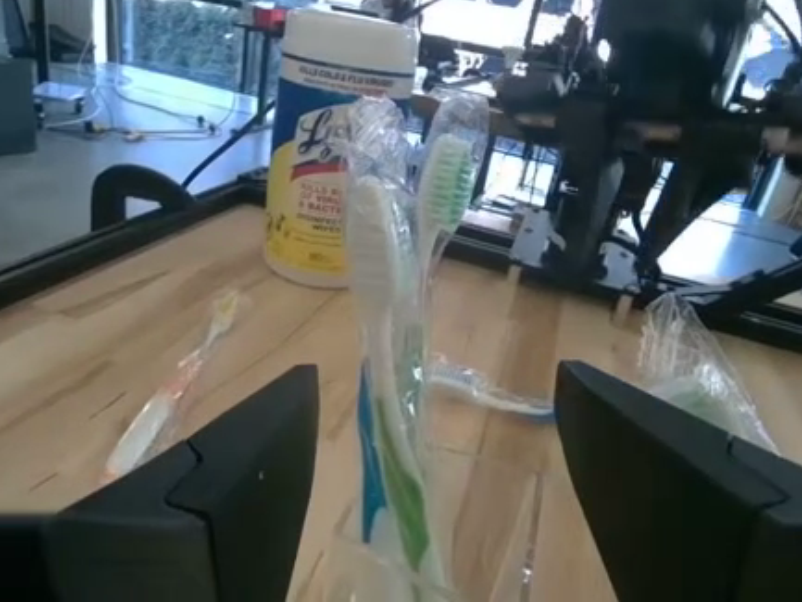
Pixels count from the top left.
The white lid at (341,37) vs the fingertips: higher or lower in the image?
In the image, the white lid at (341,37) appears higher than the fingertips.
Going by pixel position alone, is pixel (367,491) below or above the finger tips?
In the photo, pixel (367,491) is below the finger tips.
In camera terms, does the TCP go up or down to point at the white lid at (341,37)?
It has to go up to point at the white lid at (341,37).
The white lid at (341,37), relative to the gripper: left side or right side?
Easy: left.
